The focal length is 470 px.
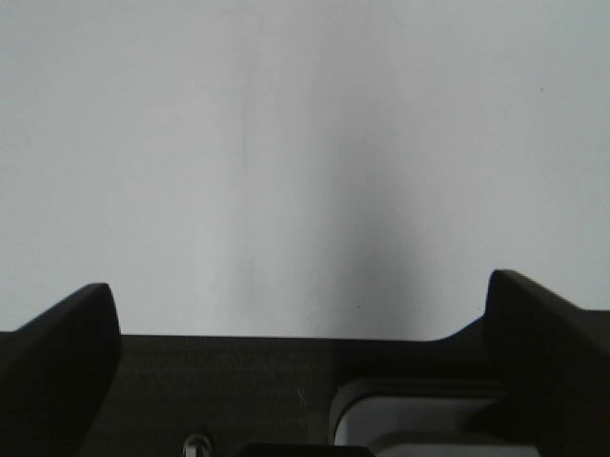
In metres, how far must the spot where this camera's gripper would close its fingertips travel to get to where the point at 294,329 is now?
0.21

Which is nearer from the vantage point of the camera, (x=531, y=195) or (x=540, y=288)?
(x=540, y=288)

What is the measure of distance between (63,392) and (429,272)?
27.7 cm

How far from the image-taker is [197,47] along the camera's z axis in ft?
1.12

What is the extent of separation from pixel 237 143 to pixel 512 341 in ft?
0.85

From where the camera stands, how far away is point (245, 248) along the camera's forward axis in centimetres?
33.3

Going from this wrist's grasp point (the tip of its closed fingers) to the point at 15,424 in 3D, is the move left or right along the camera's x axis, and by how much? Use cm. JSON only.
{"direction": "left", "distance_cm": 4.9}

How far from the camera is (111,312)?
0.12 meters

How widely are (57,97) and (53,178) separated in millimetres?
58

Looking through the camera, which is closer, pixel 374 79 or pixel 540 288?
pixel 540 288

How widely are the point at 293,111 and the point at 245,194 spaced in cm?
7.0

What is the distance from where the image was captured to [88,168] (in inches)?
13.15

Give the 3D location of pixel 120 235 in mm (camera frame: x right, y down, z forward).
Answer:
(-128, 20, 331)

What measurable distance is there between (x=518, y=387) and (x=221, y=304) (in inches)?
9.70

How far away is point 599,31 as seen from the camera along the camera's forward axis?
0.35 m

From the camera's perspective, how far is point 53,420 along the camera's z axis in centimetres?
9.3

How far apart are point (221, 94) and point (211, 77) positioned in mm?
15

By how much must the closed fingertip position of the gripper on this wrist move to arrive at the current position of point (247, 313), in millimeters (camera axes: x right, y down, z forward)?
(-39, 42, 208)

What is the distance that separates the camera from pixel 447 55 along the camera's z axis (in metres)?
0.35

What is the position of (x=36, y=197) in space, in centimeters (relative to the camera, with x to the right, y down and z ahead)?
(-18.6, -0.7, 33.1)

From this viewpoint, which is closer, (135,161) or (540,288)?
(540,288)

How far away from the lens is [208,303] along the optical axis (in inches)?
12.93

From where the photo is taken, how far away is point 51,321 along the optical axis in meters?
0.10

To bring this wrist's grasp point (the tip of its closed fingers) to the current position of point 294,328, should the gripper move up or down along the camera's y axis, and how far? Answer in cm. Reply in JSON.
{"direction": "down", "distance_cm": 5.3}

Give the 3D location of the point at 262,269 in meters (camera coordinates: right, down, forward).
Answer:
(-0.029, 0.044, 0.332)
